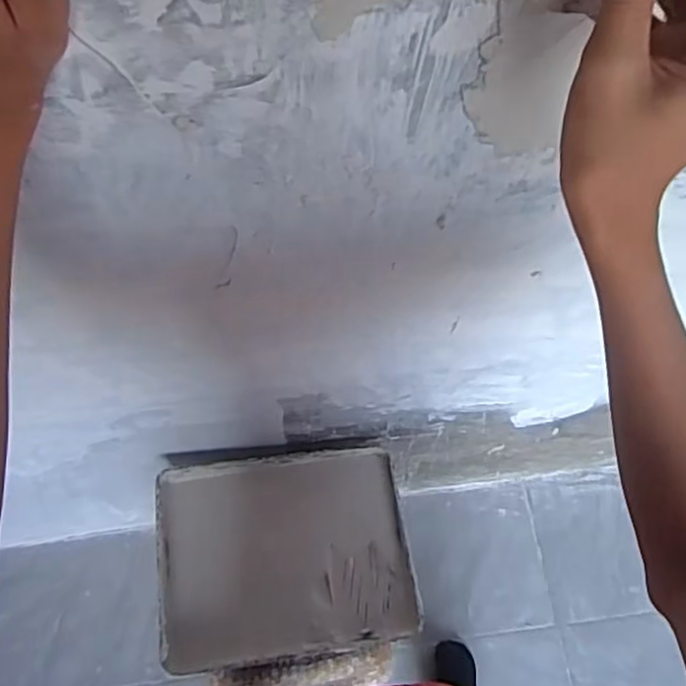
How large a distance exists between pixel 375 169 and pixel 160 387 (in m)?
0.421

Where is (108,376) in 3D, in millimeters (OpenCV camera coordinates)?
(-247, 35, 697)

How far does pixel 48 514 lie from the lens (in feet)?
4.479

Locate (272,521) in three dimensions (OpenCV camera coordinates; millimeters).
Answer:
(-105, 266, 982)

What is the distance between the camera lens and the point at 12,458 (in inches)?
34.78

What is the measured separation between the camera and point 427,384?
84.9 centimetres

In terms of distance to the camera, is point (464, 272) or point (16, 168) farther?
point (464, 272)

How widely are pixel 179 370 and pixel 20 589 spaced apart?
952 mm

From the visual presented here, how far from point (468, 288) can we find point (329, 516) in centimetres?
50.1

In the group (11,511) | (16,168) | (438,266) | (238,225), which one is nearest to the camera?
(16,168)

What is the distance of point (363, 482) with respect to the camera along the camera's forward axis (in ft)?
3.269

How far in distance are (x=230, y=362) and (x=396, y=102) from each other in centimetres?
40.0

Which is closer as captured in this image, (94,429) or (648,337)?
(648,337)

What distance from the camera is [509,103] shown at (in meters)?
0.385

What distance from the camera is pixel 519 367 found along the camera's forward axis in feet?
2.712

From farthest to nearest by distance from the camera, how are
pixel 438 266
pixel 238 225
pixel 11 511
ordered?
pixel 11 511, pixel 438 266, pixel 238 225

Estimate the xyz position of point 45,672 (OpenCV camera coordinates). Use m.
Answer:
(-0.582, 0.646, 1.300)

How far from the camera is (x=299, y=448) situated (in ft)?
3.336

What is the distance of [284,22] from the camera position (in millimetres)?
321

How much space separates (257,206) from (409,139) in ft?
0.375

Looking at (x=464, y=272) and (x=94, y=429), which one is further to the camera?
(x=94, y=429)

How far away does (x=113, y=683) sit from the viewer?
1.276 metres

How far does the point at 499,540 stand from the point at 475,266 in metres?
1.012
